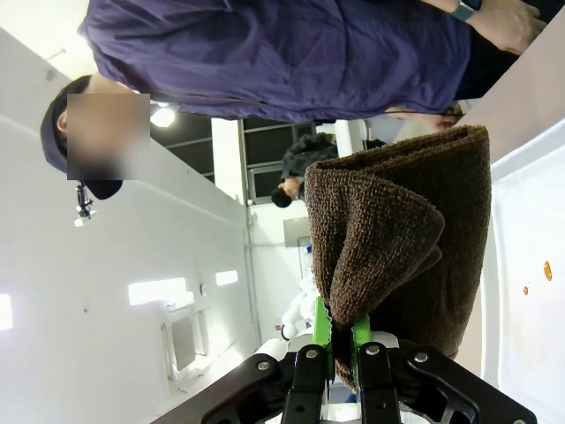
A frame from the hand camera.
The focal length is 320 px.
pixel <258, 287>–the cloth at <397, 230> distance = 6.25 metres
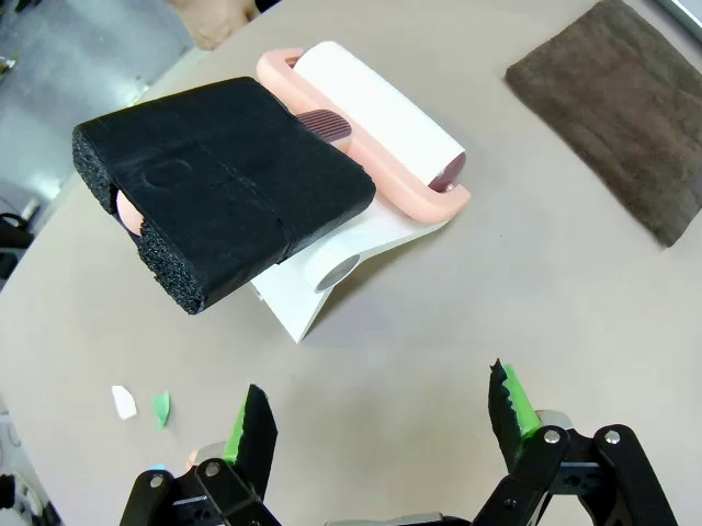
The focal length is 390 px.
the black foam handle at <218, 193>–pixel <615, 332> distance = 0.24 metres
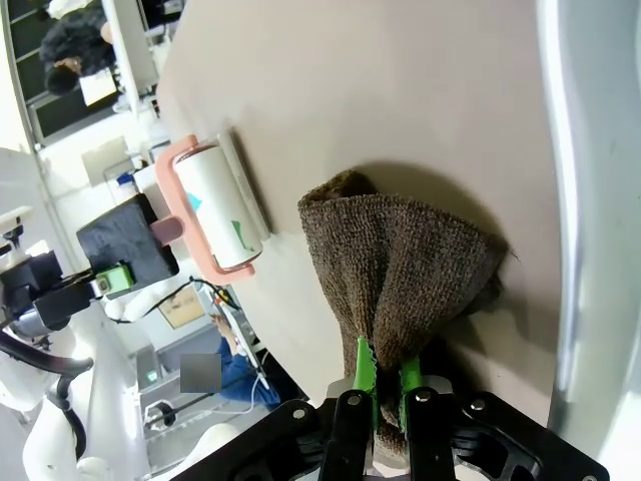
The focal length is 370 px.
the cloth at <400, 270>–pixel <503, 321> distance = 0.05 metres
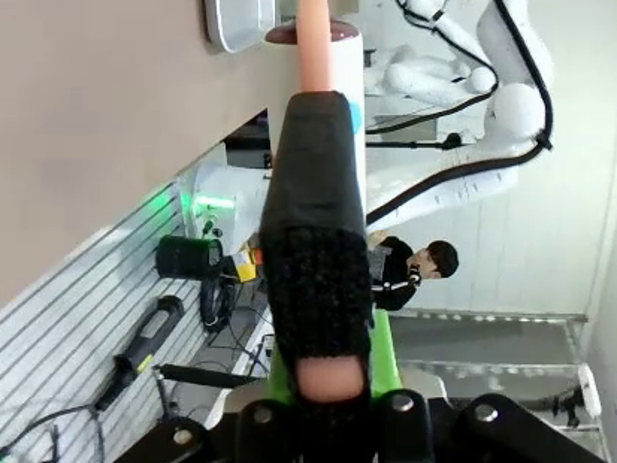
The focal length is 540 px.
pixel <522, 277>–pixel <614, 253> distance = 0.85 metres
